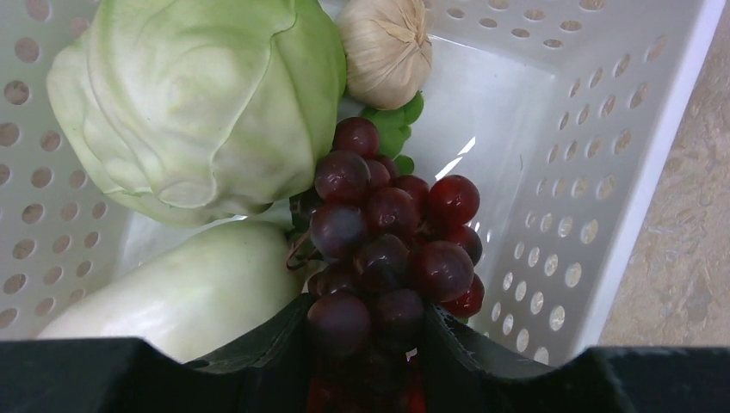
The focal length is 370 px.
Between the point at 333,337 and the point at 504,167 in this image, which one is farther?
the point at 504,167

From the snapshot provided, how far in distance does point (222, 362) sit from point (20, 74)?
129 mm

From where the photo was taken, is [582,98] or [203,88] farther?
[582,98]

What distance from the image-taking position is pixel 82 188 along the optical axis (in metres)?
0.163

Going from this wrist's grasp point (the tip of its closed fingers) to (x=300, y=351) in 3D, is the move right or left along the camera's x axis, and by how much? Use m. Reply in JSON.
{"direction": "left", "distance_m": 0.019}

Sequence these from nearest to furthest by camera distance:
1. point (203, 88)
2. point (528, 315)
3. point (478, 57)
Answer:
point (203, 88), point (528, 315), point (478, 57)

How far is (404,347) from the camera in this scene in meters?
0.110

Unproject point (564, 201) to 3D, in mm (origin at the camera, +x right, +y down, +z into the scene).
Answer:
(71, -3, 138)

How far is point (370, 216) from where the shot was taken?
11.7 centimetres

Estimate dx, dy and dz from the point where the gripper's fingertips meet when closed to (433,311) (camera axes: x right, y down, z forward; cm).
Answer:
(2.1, -0.6, -3.3)

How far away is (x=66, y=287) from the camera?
0.173m

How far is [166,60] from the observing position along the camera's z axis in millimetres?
97

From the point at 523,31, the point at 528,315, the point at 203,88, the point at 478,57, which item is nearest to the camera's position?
the point at 203,88

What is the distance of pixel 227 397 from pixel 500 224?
155 mm

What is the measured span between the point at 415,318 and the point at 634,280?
14.3 cm

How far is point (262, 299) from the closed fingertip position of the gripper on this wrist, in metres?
0.041

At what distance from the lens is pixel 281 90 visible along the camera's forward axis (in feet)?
0.331

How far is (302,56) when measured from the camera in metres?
0.106

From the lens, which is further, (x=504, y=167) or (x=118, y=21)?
(x=504, y=167)

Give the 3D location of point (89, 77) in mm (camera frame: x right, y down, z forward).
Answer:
(-78, -37, 102)

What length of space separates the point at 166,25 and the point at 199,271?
89mm

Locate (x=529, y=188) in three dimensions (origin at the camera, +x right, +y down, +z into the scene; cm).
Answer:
(7.3, -1.0, 17.1)

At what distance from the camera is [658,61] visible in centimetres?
10.8

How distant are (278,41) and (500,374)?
0.097m

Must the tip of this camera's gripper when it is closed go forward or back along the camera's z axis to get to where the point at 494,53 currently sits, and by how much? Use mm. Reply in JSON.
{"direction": "forward", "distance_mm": 32}

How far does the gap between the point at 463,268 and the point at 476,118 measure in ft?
0.322

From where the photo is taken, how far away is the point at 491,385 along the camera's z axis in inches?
2.41
